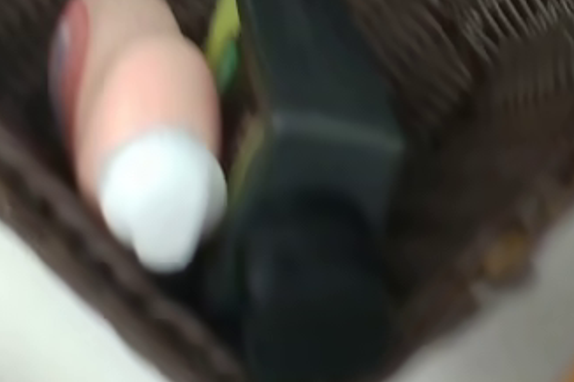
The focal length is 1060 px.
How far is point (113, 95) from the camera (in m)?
0.246
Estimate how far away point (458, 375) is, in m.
0.344
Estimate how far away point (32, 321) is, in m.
0.317
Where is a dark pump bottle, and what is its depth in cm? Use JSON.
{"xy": [293, 271], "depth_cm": 22.5}
